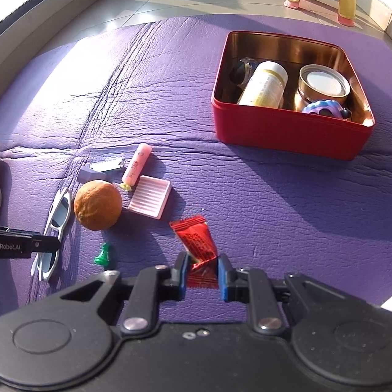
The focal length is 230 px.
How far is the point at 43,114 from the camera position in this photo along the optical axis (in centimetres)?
38.6

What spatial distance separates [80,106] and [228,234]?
350mm

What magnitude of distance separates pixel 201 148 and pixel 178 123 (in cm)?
5.6

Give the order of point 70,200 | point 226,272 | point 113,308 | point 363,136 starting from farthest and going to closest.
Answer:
point 70,200, point 363,136, point 226,272, point 113,308

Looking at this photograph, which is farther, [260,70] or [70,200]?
[70,200]

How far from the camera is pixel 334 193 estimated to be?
0.222 m

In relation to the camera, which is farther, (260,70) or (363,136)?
(260,70)

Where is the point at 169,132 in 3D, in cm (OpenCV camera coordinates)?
(-3.5, -8.3, 29.1)

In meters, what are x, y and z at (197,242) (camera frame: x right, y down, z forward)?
(0.001, 0.028, 0.134)

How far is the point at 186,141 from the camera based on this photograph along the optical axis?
11.01 inches

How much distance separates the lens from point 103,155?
0.299 metres

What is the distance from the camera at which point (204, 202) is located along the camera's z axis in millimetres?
244

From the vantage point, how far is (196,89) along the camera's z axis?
1.051 ft

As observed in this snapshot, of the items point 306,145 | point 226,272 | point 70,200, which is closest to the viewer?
point 226,272

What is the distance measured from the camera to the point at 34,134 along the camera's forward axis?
0.366 metres

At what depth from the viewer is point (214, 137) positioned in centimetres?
27.7

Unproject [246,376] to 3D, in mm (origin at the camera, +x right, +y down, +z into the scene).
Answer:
(11, 39, 37)

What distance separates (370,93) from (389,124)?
7.1 centimetres

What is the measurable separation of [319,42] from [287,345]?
0.383 metres

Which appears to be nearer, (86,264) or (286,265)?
(286,265)

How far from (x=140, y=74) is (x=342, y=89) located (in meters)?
0.336

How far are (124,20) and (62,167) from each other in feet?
2.009

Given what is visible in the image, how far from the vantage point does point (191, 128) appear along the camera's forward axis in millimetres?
288
